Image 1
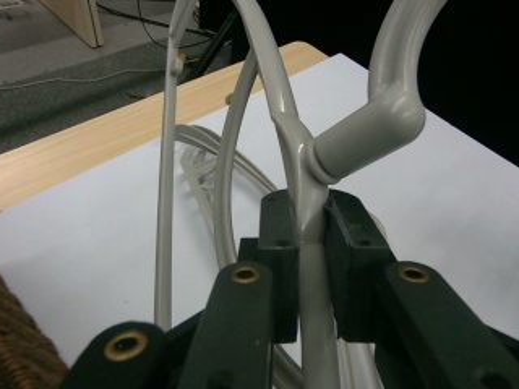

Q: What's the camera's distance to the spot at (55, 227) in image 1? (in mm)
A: roughly 368 mm
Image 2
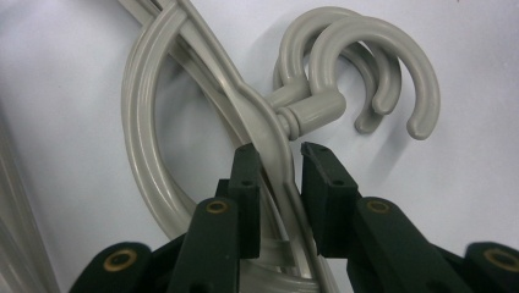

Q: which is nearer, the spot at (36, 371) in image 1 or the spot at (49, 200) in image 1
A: the spot at (36, 371) in image 1
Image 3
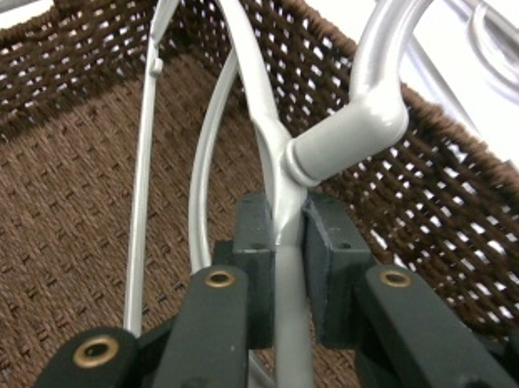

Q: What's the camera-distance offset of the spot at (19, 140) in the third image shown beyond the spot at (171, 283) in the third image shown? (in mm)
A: roughly 38 mm
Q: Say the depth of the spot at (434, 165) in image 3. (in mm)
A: roughly 170 mm
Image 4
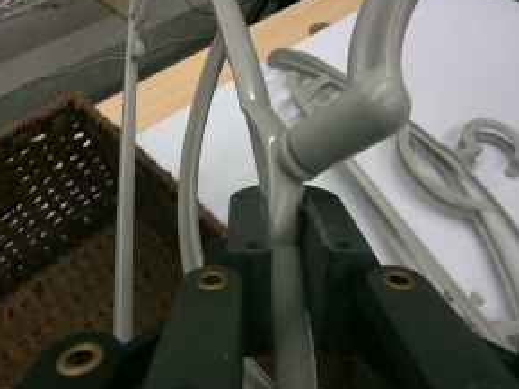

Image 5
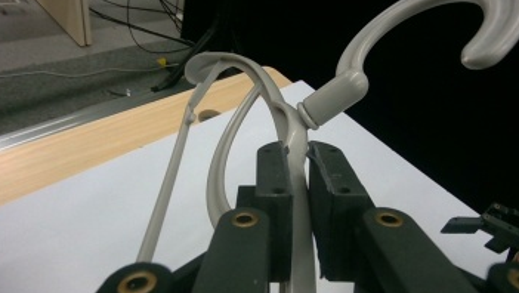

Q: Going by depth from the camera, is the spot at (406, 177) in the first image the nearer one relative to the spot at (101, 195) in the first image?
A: no
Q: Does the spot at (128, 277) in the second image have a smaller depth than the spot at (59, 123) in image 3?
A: yes
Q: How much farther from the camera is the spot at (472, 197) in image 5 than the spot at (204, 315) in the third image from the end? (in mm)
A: 910 mm
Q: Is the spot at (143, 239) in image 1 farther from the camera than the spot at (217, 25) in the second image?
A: yes
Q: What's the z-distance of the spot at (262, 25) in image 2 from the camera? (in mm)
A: roughly 150 mm
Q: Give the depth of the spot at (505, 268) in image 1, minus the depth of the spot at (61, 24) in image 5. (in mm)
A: -1276 mm
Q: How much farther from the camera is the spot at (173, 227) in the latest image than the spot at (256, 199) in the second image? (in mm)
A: 332 mm
